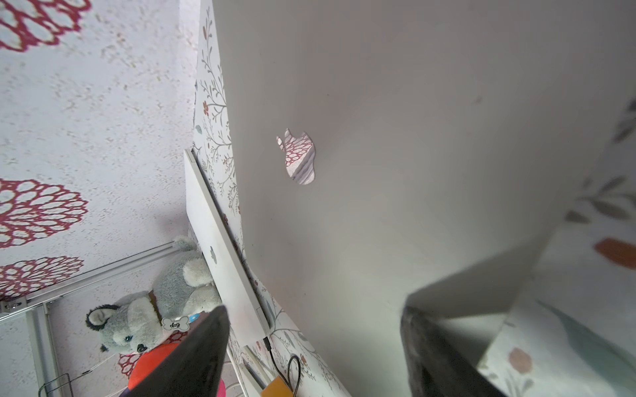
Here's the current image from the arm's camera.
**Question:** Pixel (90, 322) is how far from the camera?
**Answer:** ~0.422 metres

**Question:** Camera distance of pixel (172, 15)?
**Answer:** ~0.251 metres

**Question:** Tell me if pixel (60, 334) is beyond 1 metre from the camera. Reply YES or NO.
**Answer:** NO

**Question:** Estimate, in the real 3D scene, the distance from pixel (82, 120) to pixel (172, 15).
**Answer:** ~0.182 metres

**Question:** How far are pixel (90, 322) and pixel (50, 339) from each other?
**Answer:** ~0.359 metres

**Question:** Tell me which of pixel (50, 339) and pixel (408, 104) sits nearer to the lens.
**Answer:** pixel (408, 104)

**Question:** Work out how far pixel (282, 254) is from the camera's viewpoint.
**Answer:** ~0.184 metres

